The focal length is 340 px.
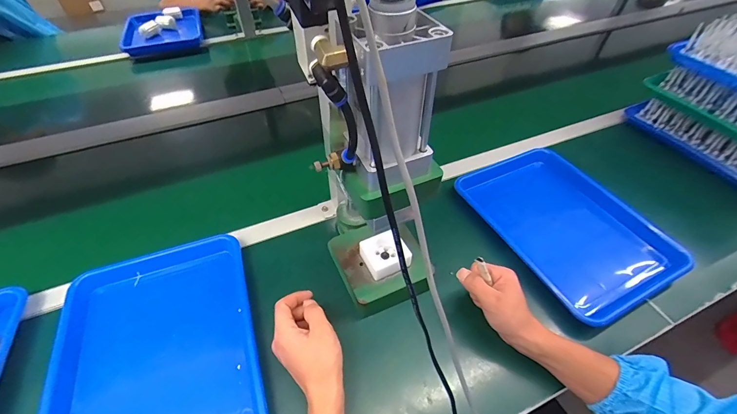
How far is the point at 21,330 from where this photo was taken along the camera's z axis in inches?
19.52

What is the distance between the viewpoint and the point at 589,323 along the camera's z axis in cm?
48.3

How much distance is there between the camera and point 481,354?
0.498 m

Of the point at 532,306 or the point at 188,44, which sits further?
the point at 188,44

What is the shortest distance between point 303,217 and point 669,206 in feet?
2.746

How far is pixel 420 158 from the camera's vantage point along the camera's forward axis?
13.80 inches

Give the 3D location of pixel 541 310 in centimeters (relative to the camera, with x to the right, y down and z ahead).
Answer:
(27.4, 16.4, 54.1)

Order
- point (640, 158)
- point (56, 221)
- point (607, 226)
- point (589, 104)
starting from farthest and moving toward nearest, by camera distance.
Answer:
point (589, 104)
point (640, 158)
point (56, 221)
point (607, 226)

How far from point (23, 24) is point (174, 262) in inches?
55.39

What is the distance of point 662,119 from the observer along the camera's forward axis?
0.817m

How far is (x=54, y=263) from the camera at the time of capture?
0.761 meters

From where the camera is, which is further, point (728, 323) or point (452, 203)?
point (728, 323)

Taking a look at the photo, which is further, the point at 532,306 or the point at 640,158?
the point at 640,158

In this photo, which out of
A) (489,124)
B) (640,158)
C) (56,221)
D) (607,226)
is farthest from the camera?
(489,124)

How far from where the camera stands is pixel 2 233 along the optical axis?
0.688 metres

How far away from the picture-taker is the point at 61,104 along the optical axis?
1.512 meters

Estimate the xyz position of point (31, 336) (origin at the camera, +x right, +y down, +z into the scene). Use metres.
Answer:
(-0.490, 0.189, 0.498)

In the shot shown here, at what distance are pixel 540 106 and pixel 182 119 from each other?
3.672 feet

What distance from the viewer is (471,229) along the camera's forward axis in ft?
1.945

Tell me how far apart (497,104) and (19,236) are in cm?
134.0

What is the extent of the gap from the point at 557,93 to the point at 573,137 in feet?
1.109

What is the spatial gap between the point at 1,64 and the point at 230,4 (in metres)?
0.884

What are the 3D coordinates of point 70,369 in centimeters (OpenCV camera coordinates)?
(-40.1, 21.9, 46.0)
